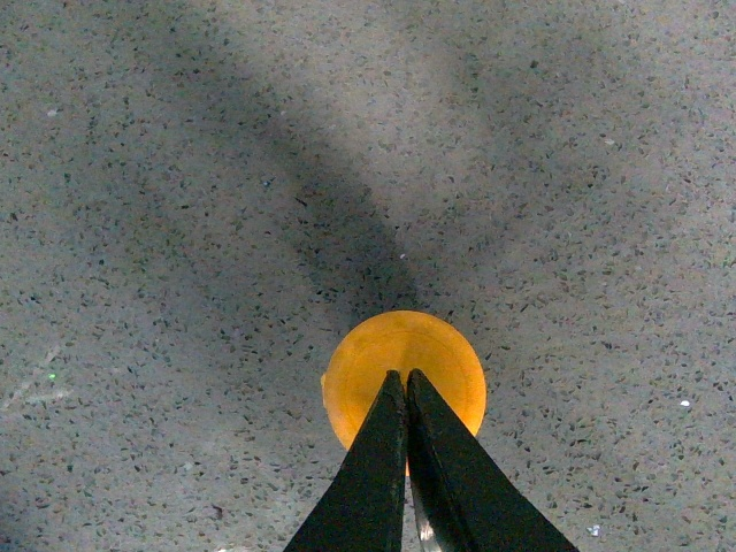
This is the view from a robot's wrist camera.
the depth at the surface at (4, 444)? Roughly is fine.
Answer: 18 cm
Say the depth of the surface at (464, 323). Roughly is fine.
Answer: 19 cm
Range to the surface at (512, 291)? Roughly is fine.
Answer: 19 cm
does the surface at (244, 464) exceed 40 cm in distance from the camera
Answer: no
Estimate how far from the lens the surface at (667, 142) is. Roughly is fine.
Answer: 20 cm
